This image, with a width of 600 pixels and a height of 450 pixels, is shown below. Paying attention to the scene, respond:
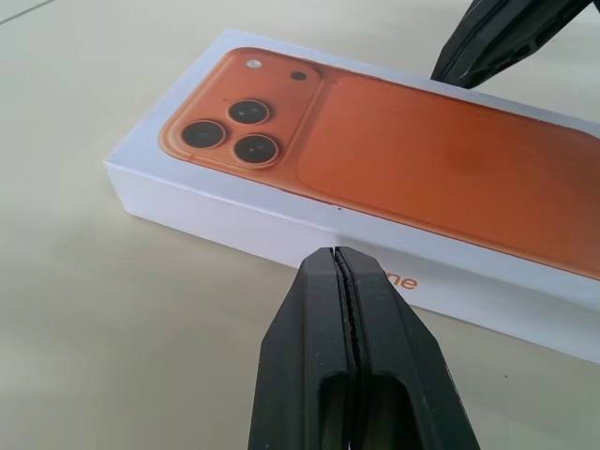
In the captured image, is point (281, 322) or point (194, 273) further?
point (194, 273)

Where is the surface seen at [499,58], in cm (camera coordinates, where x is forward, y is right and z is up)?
(15.7, 8.6, 7.2)

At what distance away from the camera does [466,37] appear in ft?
0.519

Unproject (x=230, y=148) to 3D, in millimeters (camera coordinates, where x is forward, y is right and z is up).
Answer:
(120, -23, 25)

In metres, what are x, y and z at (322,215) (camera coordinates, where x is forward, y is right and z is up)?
(0.106, 0.007, 0.003)

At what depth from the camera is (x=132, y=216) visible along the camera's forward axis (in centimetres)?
13.5

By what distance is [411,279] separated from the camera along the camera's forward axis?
10.8cm

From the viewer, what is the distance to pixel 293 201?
10.9 cm

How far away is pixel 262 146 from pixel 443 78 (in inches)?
4.13

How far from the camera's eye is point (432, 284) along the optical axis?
0.108m

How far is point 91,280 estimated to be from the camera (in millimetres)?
118

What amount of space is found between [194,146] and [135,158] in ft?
0.061

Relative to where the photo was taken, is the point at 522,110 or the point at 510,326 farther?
the point at 522,110

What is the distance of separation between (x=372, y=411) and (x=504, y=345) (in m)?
0.080

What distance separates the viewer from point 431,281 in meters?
0.107

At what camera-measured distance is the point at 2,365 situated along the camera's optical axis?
0.330 ft

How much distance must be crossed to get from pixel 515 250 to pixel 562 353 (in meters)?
0.047

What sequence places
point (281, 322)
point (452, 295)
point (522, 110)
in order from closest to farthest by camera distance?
point (281, 322) → point (452, 295) → point (522, 110)

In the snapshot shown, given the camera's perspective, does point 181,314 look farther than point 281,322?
Yes

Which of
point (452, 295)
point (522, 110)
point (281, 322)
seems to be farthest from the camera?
point (522, 110)

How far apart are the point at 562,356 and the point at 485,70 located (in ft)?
0.396

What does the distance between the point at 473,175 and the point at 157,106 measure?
0.112 m

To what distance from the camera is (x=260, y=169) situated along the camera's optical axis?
11.6 cm
